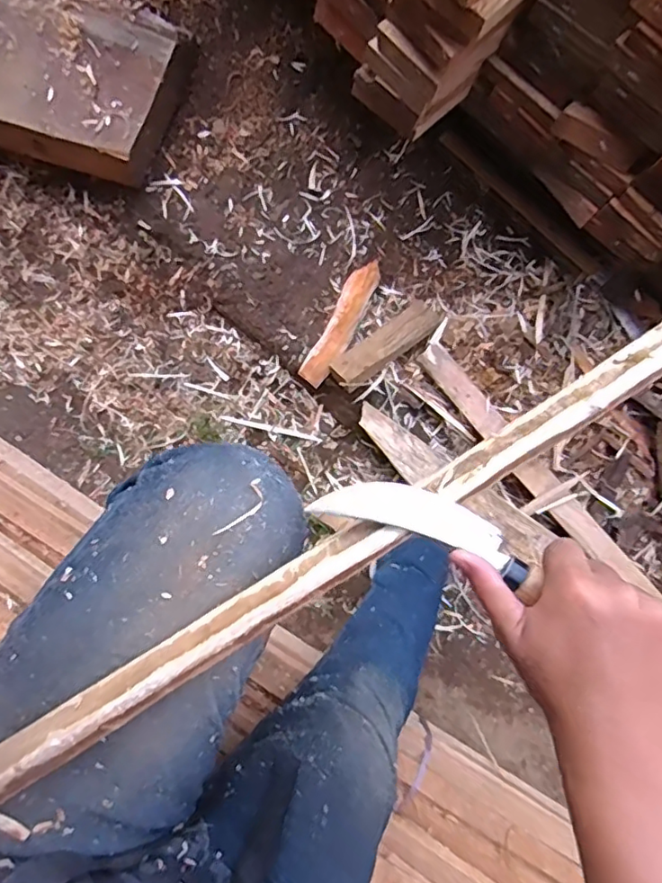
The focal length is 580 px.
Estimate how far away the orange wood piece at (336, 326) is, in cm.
107.4
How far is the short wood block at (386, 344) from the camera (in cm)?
105.4
